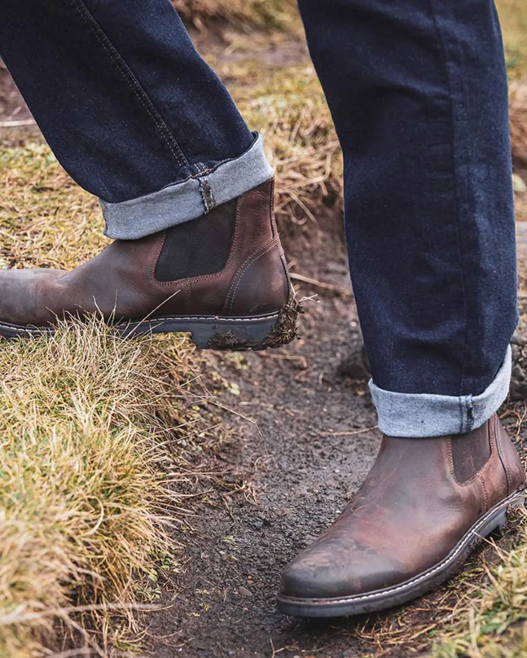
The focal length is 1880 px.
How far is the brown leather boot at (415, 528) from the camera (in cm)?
174.9
